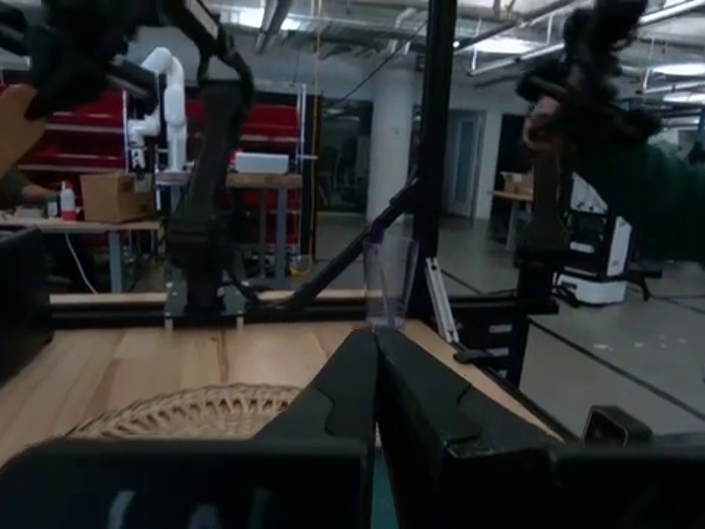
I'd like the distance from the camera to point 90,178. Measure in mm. around 2419 millimetres
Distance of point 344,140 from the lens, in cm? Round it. around 506 centimetres
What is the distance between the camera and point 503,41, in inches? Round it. around 191 inches
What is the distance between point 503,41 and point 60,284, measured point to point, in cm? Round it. around 453 centimetres
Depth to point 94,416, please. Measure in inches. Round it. around 18 inches
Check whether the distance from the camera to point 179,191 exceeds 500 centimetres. no
